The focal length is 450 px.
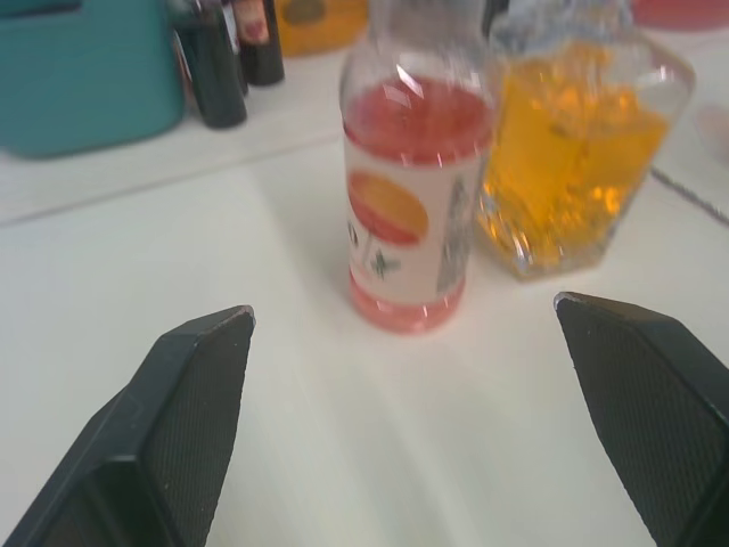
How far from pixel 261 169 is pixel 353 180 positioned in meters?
0.20

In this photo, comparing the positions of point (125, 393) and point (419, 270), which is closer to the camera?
point (125, 393)

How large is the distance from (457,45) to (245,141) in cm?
26.2

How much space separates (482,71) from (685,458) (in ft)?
0.45

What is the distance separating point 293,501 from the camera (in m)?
0.18

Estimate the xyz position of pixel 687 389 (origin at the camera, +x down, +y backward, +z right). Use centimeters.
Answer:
(1.7, -6.2, 4.6)

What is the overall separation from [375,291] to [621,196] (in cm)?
12.8

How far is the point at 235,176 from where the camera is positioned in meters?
0.35

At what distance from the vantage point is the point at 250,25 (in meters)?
0.39

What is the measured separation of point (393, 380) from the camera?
0.712 feet

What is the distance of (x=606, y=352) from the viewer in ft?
0.27

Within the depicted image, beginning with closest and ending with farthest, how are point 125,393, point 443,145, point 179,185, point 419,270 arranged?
point 125,393 < point 443,145 < point 419,270 < point 179,185

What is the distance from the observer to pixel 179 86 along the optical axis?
0.36 metres

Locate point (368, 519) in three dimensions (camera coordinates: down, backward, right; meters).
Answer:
(0.098, -0.175, 0.001)

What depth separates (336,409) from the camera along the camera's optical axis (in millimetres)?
208

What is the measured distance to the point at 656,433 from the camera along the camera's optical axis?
0.07 metres

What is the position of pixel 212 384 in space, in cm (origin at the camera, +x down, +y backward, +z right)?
(1.9, -7.5, -2.6)

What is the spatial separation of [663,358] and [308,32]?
46.9cm

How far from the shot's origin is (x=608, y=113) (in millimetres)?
193

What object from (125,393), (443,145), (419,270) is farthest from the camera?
(419,270)

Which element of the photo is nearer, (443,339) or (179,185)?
(443,339)

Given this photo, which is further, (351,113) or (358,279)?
(358,279)

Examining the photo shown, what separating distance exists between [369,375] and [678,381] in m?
0.17
